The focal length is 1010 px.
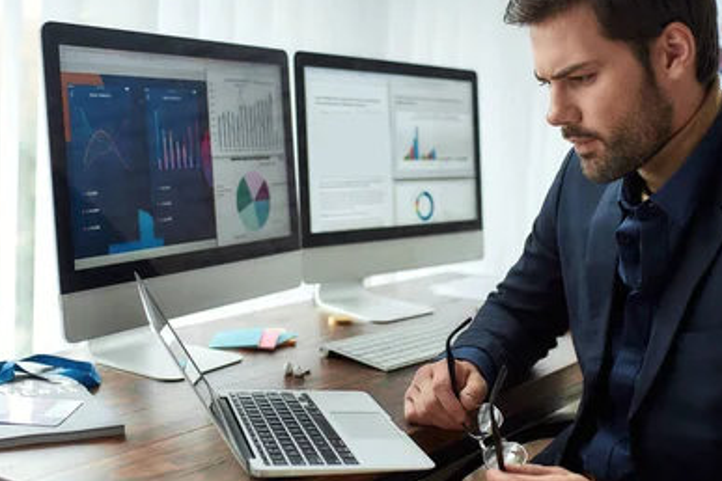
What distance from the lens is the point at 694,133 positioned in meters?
1.37

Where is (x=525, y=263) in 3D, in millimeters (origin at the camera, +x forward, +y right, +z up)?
(1669, 273, -39)

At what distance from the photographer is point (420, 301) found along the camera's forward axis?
2.21m

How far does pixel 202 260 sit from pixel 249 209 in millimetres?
150

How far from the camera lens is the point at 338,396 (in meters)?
1.44

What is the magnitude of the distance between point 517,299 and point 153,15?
0.88 meters

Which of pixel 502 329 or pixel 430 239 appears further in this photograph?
pixel 430 239

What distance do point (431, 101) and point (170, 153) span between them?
0.74m

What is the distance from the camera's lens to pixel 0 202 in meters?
1.74

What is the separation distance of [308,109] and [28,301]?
61 centimetres

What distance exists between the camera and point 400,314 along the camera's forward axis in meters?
2.00

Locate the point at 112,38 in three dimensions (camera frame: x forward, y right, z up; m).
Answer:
(1.50, -0.37, 0.30)

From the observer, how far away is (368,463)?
1187 mm

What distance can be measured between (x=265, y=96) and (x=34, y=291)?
0.54 m

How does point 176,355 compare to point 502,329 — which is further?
point 502,329

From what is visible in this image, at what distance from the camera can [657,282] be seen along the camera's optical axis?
133 cm

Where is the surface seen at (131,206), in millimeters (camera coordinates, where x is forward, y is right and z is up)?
(1530, -343, 52)

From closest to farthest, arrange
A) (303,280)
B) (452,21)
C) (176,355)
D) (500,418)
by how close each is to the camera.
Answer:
(176,355)
(500,418)
(303,280)
(452,21)

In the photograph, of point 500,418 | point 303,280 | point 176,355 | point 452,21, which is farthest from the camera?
point 452,21

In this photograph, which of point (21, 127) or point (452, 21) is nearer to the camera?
point (21, 127)

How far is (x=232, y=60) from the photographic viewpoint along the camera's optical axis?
172 cm

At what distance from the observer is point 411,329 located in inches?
73.3

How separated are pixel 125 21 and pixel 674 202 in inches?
42.5
